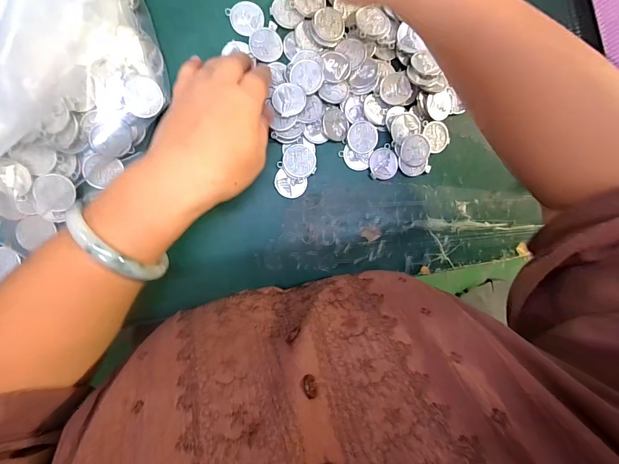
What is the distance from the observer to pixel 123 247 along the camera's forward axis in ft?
0.657

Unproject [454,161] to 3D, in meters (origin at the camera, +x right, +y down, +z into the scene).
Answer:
(0.144, -0.070, 0.339)

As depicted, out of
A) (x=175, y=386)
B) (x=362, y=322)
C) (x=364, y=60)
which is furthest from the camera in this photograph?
(x=364, y=60)

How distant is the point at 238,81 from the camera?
0.807 feet

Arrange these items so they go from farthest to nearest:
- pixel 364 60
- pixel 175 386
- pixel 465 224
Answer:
pixel 465 224 → pixel 364 60 → pixel 175 386

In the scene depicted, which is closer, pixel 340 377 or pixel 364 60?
pixel 340 377

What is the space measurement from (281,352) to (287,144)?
0.181 m

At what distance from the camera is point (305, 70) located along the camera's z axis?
0.294m

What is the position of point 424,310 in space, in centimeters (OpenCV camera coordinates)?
(7.6, 5.2, 22.5)

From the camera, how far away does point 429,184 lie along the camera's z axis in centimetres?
33.4

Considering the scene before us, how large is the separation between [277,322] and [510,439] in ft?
0.473

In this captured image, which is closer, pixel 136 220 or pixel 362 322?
pixel 136 220

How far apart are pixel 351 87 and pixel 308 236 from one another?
0.143 m

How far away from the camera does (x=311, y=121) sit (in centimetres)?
29.9

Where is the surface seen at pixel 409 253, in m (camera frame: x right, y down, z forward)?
(0.098, 0.021, 0.333)

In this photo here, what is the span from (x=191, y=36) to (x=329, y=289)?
0.247 m

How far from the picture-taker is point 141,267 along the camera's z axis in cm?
21.0

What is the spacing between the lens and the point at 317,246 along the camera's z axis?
0.318 m

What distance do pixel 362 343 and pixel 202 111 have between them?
0.594ft

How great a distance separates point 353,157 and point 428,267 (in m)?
0.133

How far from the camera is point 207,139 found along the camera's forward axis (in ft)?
0.709

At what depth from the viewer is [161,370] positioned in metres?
0.194

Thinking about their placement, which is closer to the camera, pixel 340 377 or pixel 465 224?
pixel 340 377
